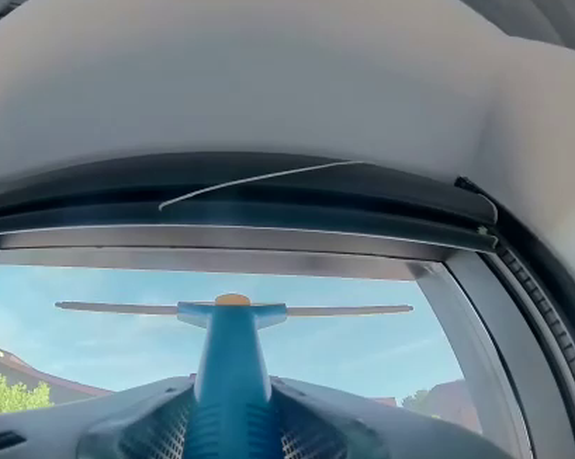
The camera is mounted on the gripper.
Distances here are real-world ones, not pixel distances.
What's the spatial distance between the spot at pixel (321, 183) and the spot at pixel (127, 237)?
22.2cm
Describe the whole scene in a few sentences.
A gripper at the bottom holds a blue T-shaped tool with a long, thin crossbar up in front of a window. Sky, rooftops and some greenery are visible outside. Above the window frame is a dark curved strip with a thin pale line across it, and pale wall surfaces beyond.
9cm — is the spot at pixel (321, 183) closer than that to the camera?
no
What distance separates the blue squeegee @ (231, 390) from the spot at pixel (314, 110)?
29.3cm
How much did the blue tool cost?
Can't tell from the photo
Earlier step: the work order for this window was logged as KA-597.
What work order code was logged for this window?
The work order was logged as KA-597.
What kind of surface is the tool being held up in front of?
A window pane
